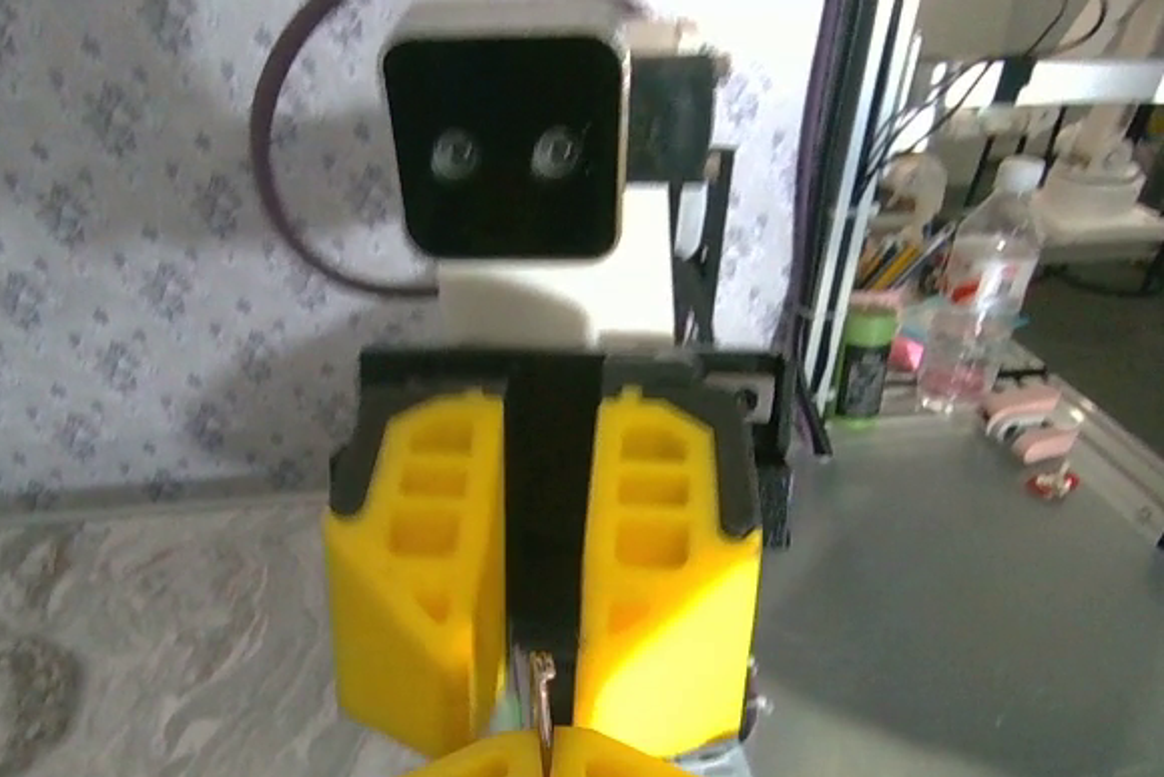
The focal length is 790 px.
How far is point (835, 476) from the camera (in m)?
0.68
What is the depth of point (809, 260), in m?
0.66
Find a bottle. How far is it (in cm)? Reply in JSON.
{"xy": [992, 262], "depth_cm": 68.0}
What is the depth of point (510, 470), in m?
0.17
